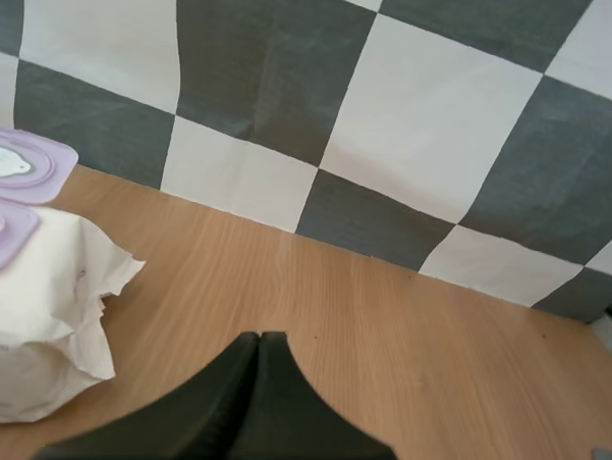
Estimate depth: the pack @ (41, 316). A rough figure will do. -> 18 cm.
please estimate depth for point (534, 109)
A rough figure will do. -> 35 cm.
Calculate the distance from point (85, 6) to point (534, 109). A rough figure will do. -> 41 cm.
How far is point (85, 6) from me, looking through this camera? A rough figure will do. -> 35 cm.
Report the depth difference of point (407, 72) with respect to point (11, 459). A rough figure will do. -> 15 cm.
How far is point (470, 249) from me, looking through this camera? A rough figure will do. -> 44 cm.
